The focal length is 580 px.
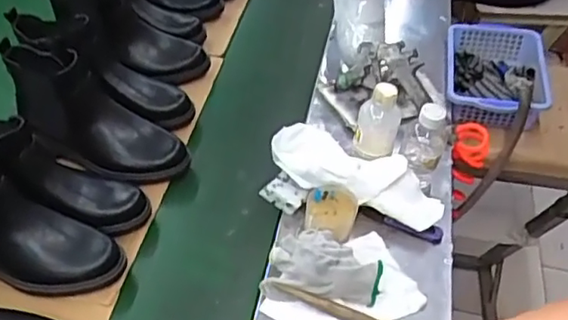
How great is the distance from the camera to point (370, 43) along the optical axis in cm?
93.5

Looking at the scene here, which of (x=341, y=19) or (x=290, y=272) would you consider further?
(x=341, y=19)

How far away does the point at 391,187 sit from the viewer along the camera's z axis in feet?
2.523

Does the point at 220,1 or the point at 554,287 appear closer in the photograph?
the point at 220,1

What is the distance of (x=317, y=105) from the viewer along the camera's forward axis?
967 millimetres

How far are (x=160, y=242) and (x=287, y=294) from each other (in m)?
0.211

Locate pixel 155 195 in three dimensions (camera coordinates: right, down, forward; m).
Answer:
(-0.186, 0.051, 0.849)

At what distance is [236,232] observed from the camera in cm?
80.3

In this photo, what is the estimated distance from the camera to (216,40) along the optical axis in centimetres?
124.2

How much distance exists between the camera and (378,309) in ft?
2.268

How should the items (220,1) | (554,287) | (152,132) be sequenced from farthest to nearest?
(554,287)
(220,1)
(152,132)

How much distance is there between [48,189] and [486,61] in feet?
2.574

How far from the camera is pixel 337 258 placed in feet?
2.255

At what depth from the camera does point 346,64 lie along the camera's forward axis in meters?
0.978

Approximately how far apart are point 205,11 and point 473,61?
52.2 cm

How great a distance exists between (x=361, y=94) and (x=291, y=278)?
14.70 inches

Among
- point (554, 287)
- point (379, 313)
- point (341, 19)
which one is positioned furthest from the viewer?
point (554, 287)

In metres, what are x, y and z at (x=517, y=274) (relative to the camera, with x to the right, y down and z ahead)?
(0.705, 0.346, 1.767)

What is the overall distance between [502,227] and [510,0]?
0.591 m

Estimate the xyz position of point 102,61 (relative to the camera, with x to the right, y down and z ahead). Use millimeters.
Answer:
(-283, -154, 912)

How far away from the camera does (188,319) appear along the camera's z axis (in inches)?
28.26

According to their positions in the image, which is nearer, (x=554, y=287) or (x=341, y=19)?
(x=341, y=19)

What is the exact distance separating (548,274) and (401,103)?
1.096m
